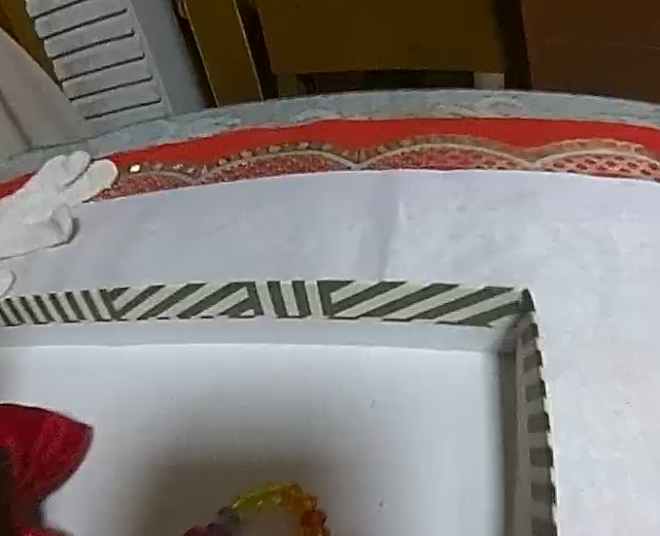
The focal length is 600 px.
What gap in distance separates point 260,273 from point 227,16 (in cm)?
72.7

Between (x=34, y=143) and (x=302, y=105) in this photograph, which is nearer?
(x=302, y=105)

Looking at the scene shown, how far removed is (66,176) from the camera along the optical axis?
42.6 centimetres

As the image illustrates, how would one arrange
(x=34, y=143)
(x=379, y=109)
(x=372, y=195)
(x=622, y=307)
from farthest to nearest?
1. (x=34, y=143)
2. (x=379, y=109)
3. (x=372, y=195)
4. (x=622, y=307)

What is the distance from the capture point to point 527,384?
19.8 centimetres

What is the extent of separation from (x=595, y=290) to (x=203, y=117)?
341 millimetres

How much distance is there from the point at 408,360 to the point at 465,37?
2.206 feet

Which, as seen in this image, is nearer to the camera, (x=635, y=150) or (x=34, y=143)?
(x=635, y=150)

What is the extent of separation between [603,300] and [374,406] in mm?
122

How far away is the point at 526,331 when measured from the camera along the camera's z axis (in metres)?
0.208

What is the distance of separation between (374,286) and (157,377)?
106 millimetres

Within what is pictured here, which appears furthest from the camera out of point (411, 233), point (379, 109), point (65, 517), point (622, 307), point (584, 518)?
point (379, 109)

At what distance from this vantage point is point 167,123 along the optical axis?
0.489 meters

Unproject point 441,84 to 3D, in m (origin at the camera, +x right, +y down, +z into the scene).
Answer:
(0.170, -0.292, 0.888)

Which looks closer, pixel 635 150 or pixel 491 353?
pixel 491 353

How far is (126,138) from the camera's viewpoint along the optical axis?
1.595 feet

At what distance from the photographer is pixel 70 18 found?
90.0 cm

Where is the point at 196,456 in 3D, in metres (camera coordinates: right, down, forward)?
(-0.052, 0.073, 0.220)

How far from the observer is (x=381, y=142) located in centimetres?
39.3

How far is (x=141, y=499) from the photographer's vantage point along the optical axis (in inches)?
8.22

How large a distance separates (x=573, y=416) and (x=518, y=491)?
1.83 inches

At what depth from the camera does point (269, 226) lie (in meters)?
0.336

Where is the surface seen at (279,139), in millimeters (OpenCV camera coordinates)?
(-34, -93, 420)
